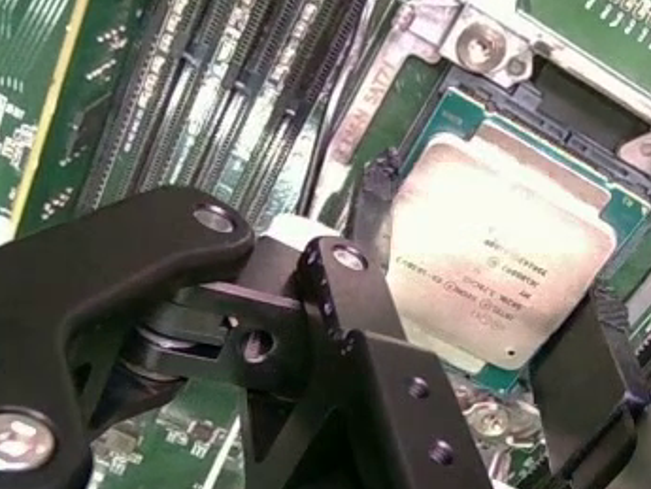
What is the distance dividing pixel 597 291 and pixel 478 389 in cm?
3.7

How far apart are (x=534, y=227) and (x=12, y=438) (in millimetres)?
97

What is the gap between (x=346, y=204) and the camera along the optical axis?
0.499ft

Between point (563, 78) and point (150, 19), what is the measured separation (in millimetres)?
74

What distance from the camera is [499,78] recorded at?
135 millimetres

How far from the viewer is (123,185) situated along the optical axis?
156mm

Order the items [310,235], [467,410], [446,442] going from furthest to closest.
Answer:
[467,410] → [310,235] → [446,442]

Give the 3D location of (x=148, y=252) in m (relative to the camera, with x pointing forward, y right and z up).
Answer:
(0.097, -0.022, -0.001)

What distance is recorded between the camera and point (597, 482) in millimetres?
110

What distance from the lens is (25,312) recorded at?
80mm

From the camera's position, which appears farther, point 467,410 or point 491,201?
point 467,410

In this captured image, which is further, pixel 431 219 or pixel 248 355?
pixel 431 219

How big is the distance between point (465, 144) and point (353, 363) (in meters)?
0.06

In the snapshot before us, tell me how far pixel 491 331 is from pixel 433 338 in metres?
0.01

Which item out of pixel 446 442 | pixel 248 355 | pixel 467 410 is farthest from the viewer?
pixel 467 410

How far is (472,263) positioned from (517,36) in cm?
4.1

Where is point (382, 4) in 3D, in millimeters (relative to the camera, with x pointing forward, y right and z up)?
(134, 10, 42)

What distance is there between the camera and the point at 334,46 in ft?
0.46

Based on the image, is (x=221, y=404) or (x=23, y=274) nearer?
(x=23, y=274)

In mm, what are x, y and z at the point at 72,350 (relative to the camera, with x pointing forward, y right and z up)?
(82, -26, -11)

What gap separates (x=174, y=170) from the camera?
6.03 inches

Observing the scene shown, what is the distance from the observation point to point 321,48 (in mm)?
139

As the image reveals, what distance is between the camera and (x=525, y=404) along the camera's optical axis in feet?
0.54
